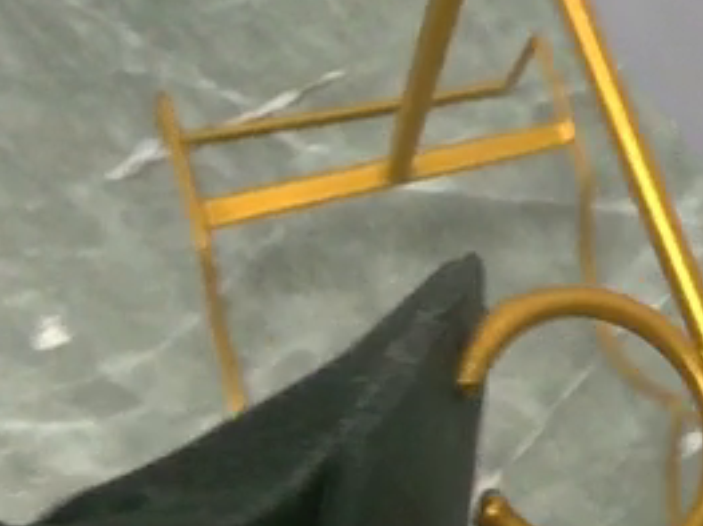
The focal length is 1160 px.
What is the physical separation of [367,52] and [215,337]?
5.72 inches

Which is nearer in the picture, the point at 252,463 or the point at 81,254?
the point at 252,463

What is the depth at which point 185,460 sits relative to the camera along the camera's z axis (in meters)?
0.09

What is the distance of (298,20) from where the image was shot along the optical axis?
534 millimetres

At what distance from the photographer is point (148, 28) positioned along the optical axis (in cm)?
52.4

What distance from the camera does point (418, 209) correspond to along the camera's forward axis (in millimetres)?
506

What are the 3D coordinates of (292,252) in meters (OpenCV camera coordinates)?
(-0.021, -0.005, 0.494)

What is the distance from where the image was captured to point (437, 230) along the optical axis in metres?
0.50

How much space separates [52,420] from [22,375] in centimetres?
2.0

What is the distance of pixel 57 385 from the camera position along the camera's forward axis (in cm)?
46.6

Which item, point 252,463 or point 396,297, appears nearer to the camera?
point 252,463

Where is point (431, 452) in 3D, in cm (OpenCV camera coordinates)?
(0.7, 1.6, 9.9)

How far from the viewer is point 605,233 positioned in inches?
20.15

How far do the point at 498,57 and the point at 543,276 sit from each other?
0.11 m

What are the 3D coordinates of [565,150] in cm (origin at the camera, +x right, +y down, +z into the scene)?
(9.6, -5.0, 52.5)

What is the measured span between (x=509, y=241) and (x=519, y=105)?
6.9 centimetres

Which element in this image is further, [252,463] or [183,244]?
[183,244]

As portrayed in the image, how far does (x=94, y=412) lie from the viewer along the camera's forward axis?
0.46 metres

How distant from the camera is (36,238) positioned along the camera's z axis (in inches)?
19.11

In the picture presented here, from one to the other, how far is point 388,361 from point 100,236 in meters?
0.39
